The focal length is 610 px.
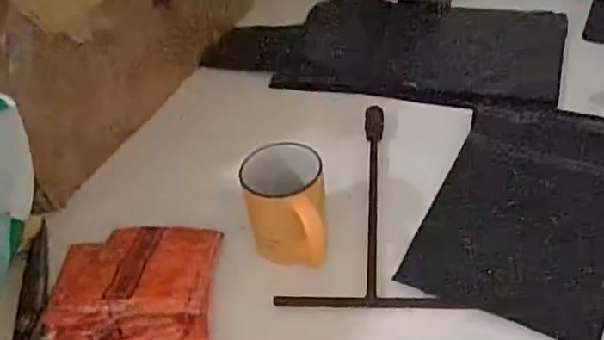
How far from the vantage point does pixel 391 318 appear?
556 mm

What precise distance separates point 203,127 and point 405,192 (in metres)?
0.303

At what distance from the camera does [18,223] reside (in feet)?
1.611

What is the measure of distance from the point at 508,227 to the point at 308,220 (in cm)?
20.4

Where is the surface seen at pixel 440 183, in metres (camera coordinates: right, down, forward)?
(0.154, 0.015, 0.670)

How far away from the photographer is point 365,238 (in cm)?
62.0

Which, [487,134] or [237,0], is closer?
[487,134]

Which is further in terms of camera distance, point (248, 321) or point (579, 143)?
point (579, 143)

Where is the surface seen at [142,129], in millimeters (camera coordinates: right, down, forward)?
(-213, -54, 835)

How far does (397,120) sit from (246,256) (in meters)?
0.280

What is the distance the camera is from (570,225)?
1.922ft

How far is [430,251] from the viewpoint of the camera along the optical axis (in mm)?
595

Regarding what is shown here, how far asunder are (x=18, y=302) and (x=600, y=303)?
53.3 centimetres

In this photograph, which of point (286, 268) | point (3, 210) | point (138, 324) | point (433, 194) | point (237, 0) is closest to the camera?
point (3, 210)

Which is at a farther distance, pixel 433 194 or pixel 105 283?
pixel 433 194

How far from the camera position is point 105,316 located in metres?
0.543

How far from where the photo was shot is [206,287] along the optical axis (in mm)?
569

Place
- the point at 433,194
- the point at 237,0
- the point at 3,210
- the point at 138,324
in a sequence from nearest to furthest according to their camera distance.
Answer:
the point at 3,210
the point at 138,324
the point at 433,194
the point at 237,0

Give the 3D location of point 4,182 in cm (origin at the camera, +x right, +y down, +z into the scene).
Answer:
(-22.2, 0.9, 47.2)

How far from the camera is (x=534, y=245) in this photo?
1.892 feet

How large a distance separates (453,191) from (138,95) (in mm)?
429

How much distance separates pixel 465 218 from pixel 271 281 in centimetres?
20.8

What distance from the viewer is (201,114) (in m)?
0.844
